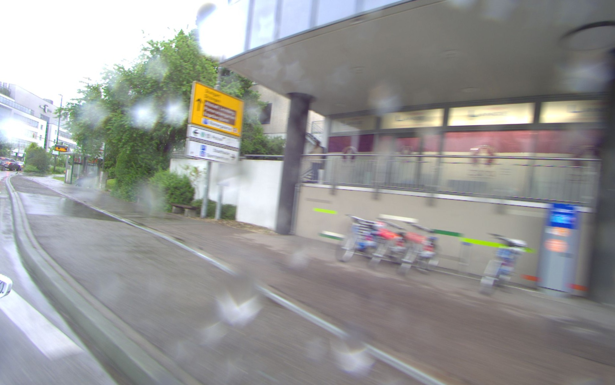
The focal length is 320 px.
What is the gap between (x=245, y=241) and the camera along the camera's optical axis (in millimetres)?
9642

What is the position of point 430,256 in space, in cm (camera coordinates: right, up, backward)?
(288, -125, -748)

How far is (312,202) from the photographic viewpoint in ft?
36.8

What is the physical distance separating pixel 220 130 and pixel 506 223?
34.9ft

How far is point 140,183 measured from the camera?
18.1 m

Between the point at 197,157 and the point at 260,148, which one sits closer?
the point at 197,157

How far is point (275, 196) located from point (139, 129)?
1069cm

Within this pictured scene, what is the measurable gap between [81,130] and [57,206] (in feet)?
25.1

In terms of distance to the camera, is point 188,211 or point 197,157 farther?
point 188,211

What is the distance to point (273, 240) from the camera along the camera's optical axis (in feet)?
33.4

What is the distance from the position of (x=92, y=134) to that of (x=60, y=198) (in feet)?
13.5

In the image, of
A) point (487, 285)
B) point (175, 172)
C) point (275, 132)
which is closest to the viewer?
point (487, 285)

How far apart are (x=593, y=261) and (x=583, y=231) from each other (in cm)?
64

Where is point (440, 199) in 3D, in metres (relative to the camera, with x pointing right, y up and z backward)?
(3.50, 0.04, -8.43)

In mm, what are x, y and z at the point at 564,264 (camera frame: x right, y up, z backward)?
(5185, -1225, -6403)

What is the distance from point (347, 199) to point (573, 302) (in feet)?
19.5

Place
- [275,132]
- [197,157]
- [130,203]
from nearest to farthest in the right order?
[197,157], [130,203], [275,132]

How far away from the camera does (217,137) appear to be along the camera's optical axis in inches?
514

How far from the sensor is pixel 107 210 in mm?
13471

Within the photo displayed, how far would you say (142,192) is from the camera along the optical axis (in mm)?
18235

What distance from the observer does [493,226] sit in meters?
7.68

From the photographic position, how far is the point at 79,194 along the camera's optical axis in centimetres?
1964
